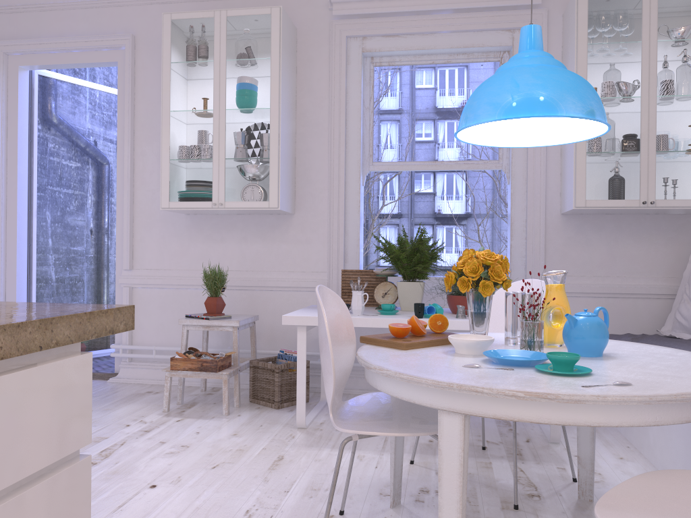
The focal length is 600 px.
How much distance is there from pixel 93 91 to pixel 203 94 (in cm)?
191

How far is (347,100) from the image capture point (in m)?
4.20

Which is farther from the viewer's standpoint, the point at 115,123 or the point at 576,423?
the point at 115,123

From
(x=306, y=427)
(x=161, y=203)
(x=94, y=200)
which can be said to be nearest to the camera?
(x=306, y=427)

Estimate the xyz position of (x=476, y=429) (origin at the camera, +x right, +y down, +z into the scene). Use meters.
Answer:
(0.72, 0.93, 3.27)

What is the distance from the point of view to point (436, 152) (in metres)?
4.21

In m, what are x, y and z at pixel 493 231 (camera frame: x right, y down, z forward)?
(1.80, -0.34, 7.26)

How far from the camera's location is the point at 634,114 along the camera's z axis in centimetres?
349

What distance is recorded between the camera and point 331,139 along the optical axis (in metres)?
4.17

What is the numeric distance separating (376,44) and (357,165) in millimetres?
848

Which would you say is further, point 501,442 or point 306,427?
point 306,427

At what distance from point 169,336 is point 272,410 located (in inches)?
46.7

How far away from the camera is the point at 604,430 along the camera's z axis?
3.28m

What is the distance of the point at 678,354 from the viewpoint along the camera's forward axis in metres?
1.95

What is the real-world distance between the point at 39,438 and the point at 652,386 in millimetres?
1316

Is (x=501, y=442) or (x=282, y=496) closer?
(x=282, y=496)

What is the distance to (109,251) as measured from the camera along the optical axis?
5.41 meters

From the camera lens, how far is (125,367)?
14.5 feet

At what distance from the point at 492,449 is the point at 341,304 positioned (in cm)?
137

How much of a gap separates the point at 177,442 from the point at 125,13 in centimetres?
320

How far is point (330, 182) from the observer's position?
4172 millimetres

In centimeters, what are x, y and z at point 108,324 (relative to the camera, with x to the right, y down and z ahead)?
(-40, 11, 100)

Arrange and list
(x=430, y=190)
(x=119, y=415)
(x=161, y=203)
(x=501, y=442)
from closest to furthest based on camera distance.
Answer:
1. (x=501, y=442)
2. (x=119, y=415)
3. (x=161, y=203)
4. (x=430, y=190)
